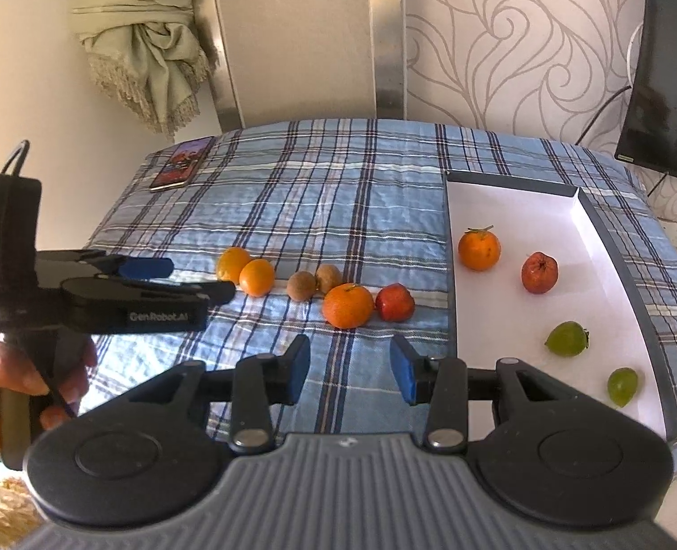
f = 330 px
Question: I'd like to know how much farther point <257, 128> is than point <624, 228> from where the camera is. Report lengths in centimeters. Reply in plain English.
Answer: The front-to-back separation from point <624, 228> back to point <257, 128> is 20.5 centimetres.

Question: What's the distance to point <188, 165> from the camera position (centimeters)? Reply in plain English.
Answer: The camera is separated from point <188, 165> by 48.3 centimetres.

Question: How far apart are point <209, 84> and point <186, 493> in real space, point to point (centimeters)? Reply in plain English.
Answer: Point <186, 493> lies at a distance from point <209, 84> of about 71.6 centimetres.

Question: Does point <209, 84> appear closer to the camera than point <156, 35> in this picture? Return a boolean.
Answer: false

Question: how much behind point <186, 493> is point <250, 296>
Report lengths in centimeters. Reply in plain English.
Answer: Point <250, 296> is more remote from the camera than point <186, 493> by 25.5 centimetres.

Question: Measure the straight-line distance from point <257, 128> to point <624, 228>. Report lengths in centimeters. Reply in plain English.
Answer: A straight line from point <257, 128> to point <624, 228> would be 57.7 centimetres long.

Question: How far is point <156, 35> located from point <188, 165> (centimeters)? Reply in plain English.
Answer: Point <188, 165> lies at a distance from point <156, 35> of about 26.9 centimetres.

